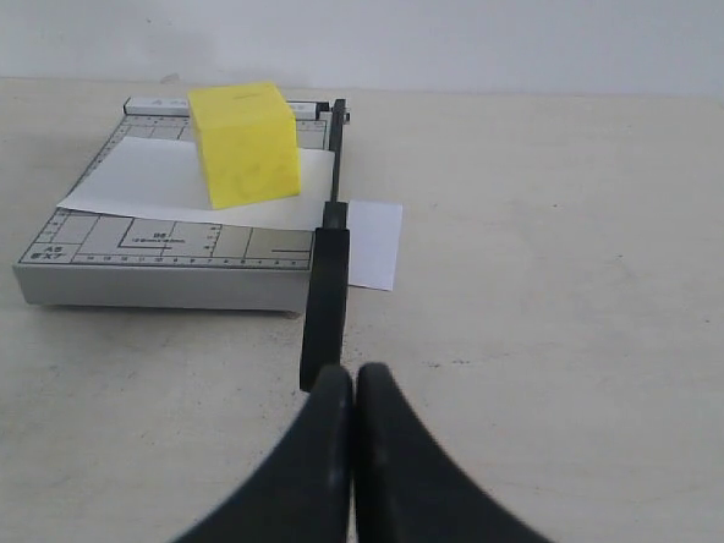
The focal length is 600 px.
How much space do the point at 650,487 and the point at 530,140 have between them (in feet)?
1.168

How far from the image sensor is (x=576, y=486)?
11.56 inches

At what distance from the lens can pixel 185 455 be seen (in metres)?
0.302

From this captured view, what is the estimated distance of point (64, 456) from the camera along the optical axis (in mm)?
300

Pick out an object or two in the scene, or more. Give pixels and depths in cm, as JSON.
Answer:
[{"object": "cutter blade", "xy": [329, 240], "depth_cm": 32.7}, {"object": "paper", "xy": [141, 180], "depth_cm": 42.9}, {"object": "yellow cube", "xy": [246, 143], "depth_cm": 38.0}]

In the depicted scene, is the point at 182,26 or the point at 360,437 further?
the point at 182,26

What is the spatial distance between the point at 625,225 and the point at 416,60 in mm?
290

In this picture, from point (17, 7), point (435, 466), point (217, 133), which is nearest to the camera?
point (435, 466)

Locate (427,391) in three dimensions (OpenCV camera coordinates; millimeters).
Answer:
(36, 66, 334)

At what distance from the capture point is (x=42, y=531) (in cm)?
27.2

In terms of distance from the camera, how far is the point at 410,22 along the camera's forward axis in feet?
1.975

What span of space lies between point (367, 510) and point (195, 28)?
2.041 ft

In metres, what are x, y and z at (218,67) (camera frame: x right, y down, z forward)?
(-0.155, -0.220, 0.645)

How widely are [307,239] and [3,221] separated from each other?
9.62 inches

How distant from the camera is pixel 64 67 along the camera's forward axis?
2.140 ft

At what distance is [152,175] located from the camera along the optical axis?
1.424ft

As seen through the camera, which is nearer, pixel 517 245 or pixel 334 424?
pixel 334 424

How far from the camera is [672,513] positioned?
284 millimetres
